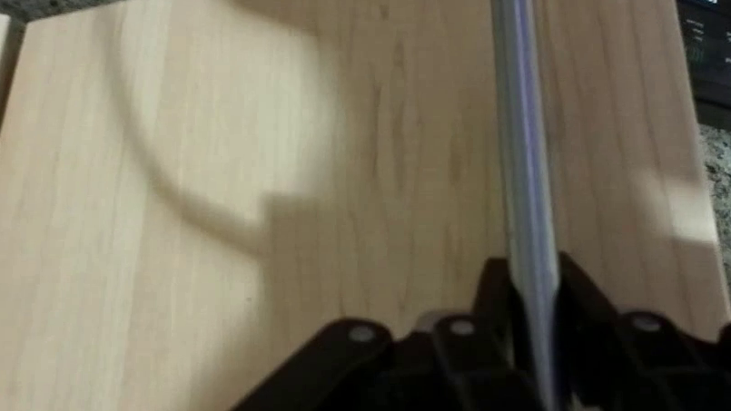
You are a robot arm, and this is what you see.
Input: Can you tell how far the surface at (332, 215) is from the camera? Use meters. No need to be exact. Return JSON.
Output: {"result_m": 0.21}
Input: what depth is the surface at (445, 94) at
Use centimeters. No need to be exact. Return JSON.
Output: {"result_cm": 20}
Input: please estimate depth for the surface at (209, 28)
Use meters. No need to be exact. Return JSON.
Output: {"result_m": 0.26}
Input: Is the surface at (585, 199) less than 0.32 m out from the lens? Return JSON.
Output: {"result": true}
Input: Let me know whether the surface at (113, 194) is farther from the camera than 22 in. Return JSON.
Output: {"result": false}
